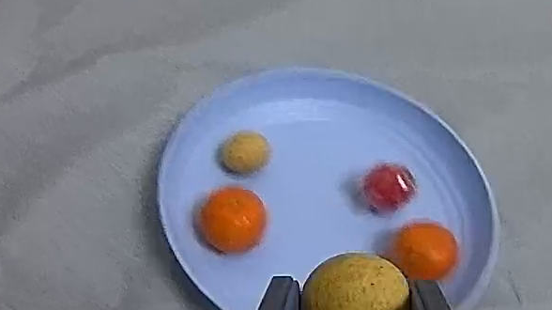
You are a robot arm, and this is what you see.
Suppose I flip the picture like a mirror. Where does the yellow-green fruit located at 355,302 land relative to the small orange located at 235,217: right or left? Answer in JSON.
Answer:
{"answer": "left"}
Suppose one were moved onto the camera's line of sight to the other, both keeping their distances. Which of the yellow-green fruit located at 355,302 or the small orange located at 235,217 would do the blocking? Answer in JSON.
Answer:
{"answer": "the yellow-green fruit"}
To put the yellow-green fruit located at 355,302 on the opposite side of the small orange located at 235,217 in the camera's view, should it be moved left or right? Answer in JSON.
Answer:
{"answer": "left"}
